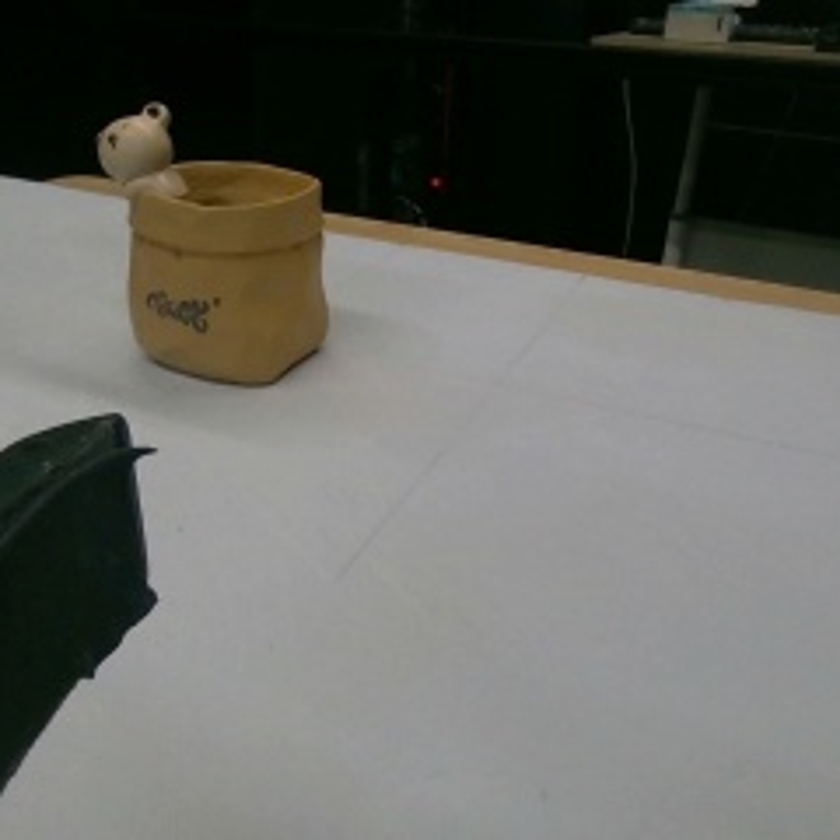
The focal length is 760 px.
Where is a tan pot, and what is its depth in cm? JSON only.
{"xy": [225, 302], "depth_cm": 30.1}
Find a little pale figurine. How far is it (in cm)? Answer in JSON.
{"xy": [134, 145], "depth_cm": 28.8}
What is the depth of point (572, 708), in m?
0.187
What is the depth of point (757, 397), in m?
0.326
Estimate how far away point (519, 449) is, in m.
0.286
